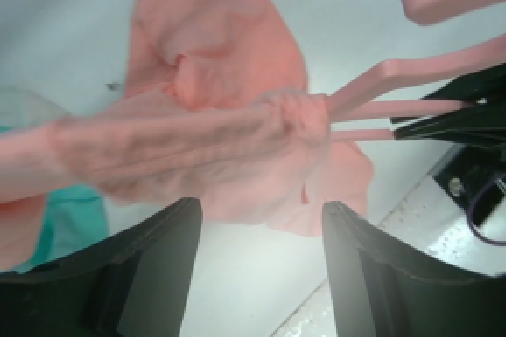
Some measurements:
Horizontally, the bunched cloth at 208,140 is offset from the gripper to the left.
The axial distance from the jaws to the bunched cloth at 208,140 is 2.0cm.
